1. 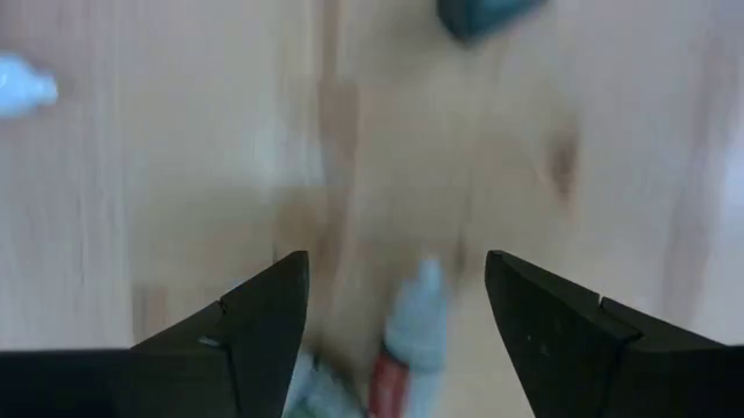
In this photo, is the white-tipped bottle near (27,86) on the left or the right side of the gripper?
left
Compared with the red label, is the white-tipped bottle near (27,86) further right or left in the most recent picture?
left
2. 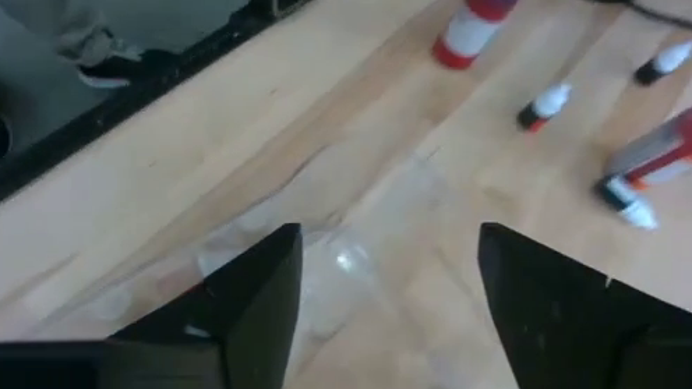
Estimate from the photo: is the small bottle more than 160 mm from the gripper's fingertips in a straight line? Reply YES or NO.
YES
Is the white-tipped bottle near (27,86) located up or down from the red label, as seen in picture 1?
up
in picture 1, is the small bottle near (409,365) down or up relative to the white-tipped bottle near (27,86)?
down
